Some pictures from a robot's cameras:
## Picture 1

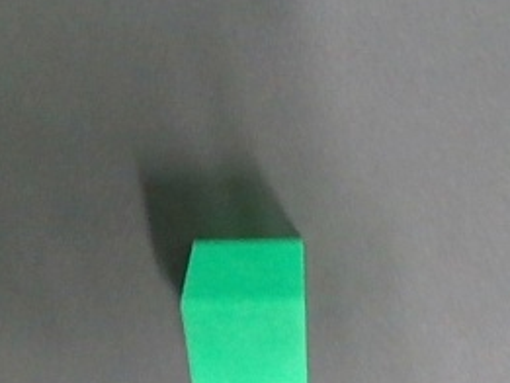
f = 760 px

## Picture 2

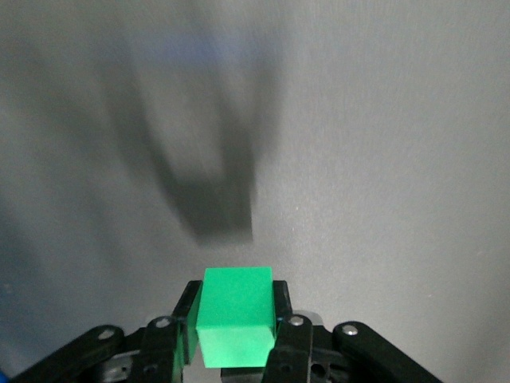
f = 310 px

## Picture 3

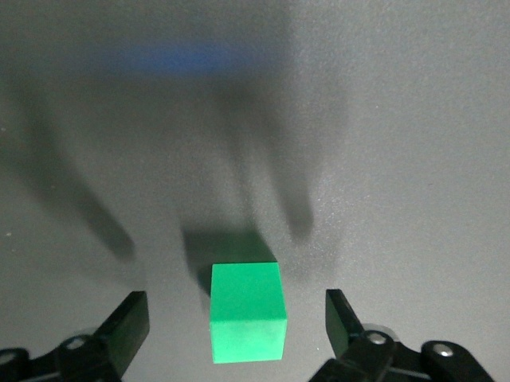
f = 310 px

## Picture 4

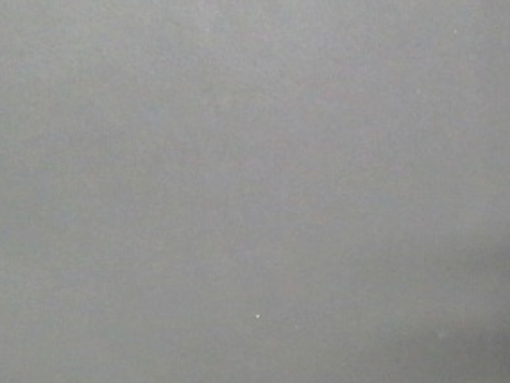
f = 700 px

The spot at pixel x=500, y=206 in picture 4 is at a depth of 54.3 cm.
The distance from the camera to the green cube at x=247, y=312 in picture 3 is 13.7 cm.
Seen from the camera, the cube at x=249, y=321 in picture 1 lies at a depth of 21.1 cm.
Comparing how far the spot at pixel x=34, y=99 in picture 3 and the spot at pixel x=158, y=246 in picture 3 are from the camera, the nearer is the spot at pixel x=34, y=99 in picture 3.
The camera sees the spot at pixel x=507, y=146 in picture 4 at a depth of 53.4 cm.
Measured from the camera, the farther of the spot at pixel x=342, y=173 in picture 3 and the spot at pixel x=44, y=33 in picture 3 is the spot at pixel x=342, y=173 in picture 3.
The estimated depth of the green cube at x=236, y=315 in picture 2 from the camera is 13.5 cm.
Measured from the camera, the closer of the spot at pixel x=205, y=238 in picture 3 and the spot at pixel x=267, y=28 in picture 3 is the spot at pixel x=267, y=28 in picture 3.
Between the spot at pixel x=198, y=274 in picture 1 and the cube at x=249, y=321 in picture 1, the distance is 2.2 cm.
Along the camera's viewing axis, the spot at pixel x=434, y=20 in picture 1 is 20.3 cm out.
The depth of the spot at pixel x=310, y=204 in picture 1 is 22.9 cm.
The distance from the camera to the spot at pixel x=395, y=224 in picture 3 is 14.9 cm.
